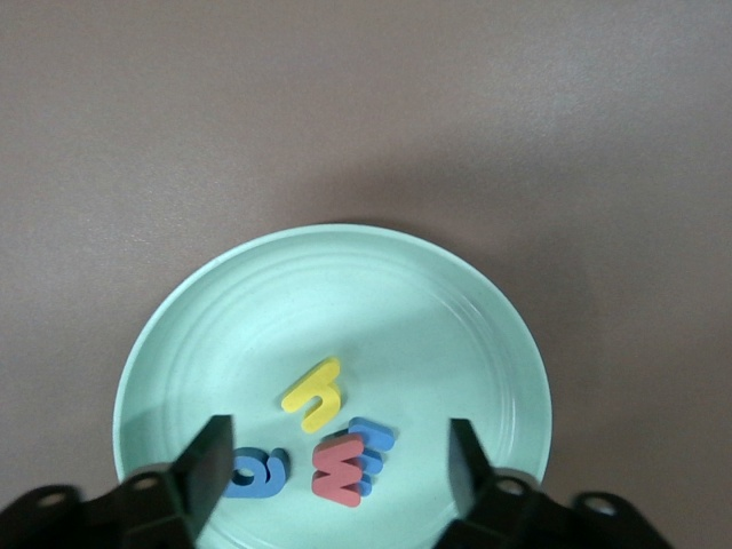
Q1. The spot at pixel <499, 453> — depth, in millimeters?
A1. Seen from the camera, the spot at pixel <499, 453> lies at a depth of 225 mm.

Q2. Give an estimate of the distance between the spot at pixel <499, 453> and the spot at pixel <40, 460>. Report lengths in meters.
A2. The direct distance between the spot at pixel <499, 453> and the spot at pixel <40, 460> works out to 0.230 m.

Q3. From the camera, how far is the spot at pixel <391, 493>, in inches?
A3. From the viewpoint of this photo, the spot at pixel <391, 493> is 9.2 in away.

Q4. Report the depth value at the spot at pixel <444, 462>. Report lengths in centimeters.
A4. Looking through the camera, the spot at pixel <444, 462> is about 23.1 cm away.

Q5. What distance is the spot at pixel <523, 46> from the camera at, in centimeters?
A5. The depth of the spot at pixel <523, 46> is 20.7 cm.

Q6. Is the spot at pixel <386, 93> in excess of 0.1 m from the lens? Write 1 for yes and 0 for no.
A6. 1

